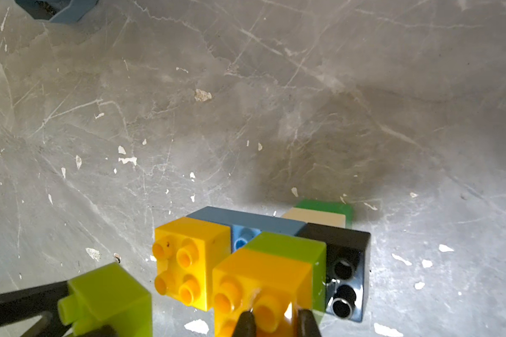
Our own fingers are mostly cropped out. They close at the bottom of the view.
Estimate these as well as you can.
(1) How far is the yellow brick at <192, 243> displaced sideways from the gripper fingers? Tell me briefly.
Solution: For the yellow brick at <192, 243>: 3.4 cm to the left.
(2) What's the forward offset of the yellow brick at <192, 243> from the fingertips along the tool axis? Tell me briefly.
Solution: Around 3.0 cm forward.
